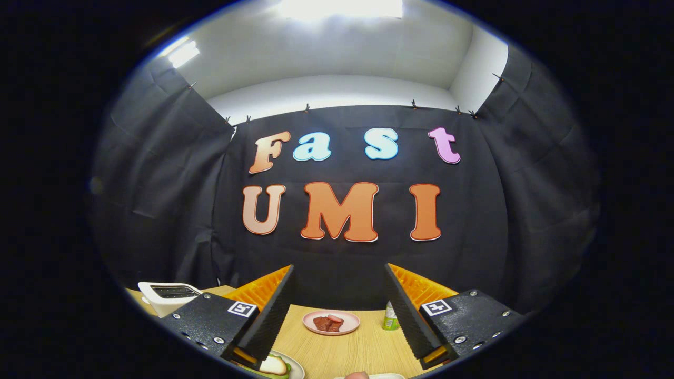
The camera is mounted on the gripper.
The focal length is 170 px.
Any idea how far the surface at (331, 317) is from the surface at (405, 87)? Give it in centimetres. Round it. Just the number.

223

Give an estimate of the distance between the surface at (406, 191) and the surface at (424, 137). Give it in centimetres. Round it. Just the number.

39

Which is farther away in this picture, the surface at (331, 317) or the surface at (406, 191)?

surface at (406, 191)

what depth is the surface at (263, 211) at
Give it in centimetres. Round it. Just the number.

90

